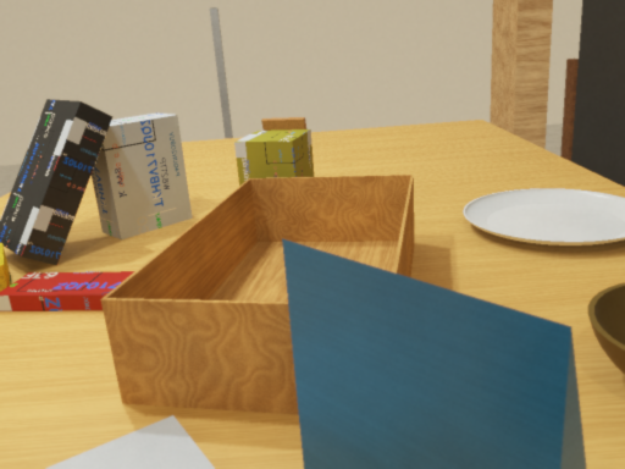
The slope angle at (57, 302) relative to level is 90°.
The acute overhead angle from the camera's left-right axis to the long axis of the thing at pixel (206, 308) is 79°.
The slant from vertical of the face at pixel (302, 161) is 0°.
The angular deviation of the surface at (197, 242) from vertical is 0°.
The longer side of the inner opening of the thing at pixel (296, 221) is 239 mm.
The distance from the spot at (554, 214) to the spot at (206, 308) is 377 mm.
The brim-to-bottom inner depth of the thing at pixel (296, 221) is 57 mm.
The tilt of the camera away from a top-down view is 71°.
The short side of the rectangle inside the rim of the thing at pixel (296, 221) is 136 mm.
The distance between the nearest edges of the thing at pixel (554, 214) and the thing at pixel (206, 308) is 50 mm.
